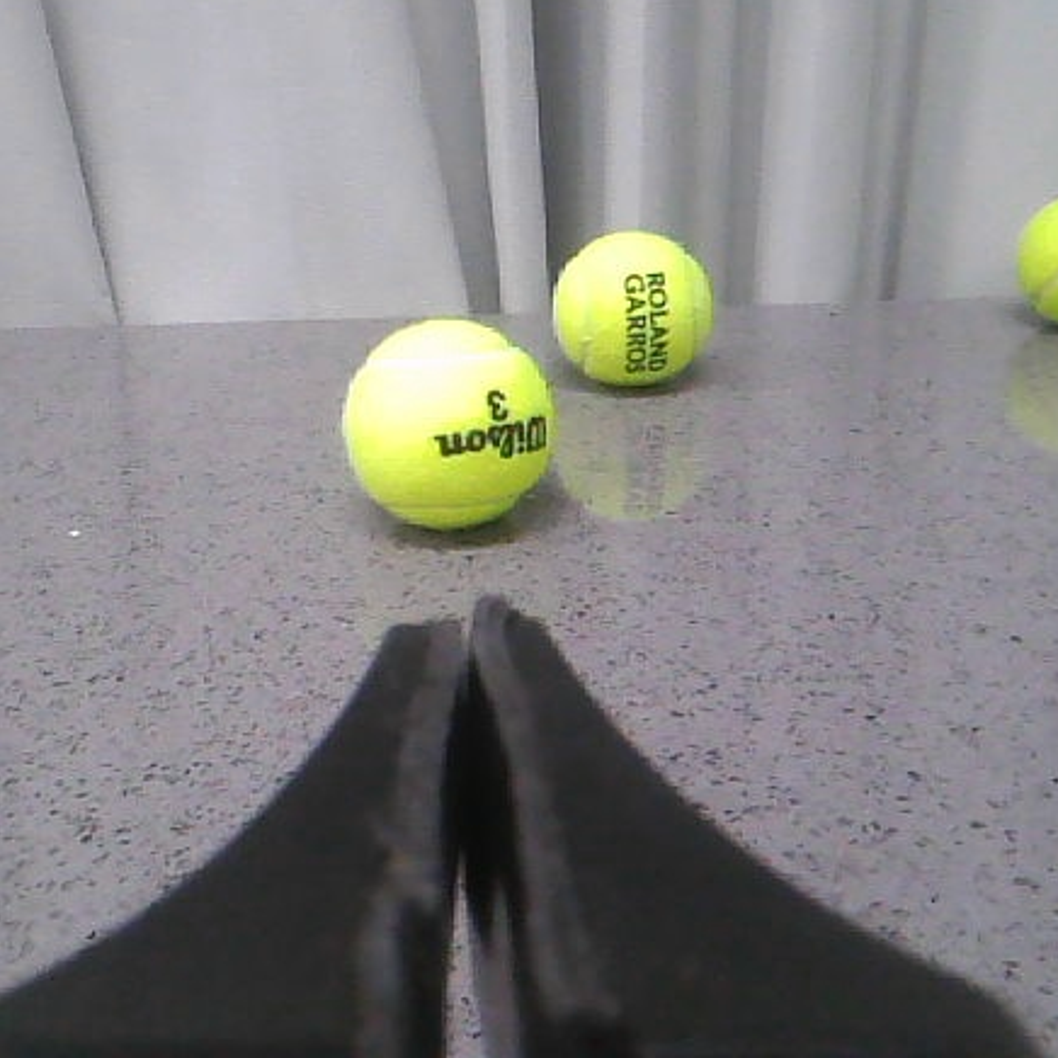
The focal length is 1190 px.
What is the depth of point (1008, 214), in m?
0.613
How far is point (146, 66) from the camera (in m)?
0.598
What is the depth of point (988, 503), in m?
0.385
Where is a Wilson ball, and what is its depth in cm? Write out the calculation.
Position in the image: (450, 425)
Opposite edges: (343, 424), (554, 424)
Size in pixels = 554 - 343 = 211 px
Real size: about 6.5 cm
Depth = focal length * real size / size in pixels = 1190 * 6.5 / 211 = 36.7 cm
